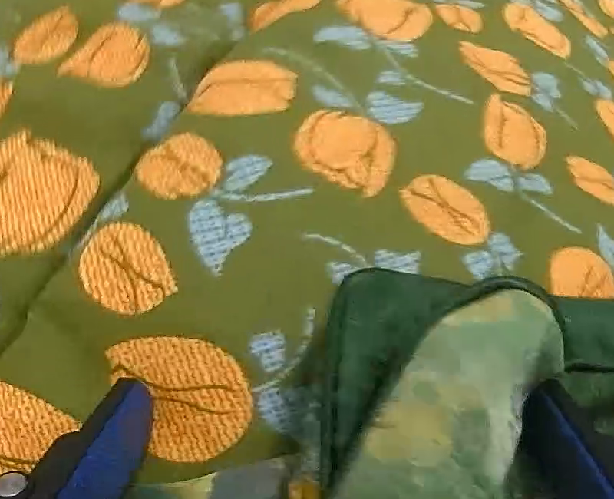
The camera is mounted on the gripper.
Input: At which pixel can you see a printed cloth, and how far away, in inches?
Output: x=437, y=436, 3.5 inches
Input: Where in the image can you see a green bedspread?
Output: x=383, y=68
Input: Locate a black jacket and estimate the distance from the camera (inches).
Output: I can't answer that: there isn't a black jacket in the photo.
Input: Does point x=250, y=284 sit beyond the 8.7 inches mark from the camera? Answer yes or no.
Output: No
